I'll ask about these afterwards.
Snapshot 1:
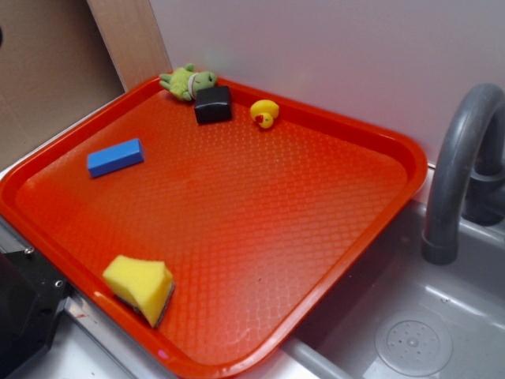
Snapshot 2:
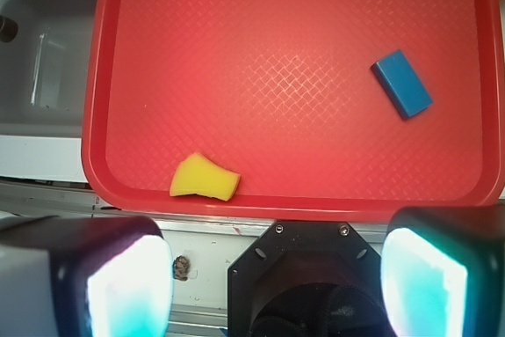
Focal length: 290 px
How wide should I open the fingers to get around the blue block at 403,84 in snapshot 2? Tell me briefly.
About 3.3 centimeters, judging by the image.
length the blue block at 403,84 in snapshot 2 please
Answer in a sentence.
My estimate is 6.3 centimeters.
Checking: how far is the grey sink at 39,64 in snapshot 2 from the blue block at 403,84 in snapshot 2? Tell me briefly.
roughly 39.6 centimeters
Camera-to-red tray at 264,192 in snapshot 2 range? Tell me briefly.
28.3 centimeters from the camera.
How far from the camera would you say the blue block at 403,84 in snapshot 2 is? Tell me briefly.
27.3 centimeters or so.
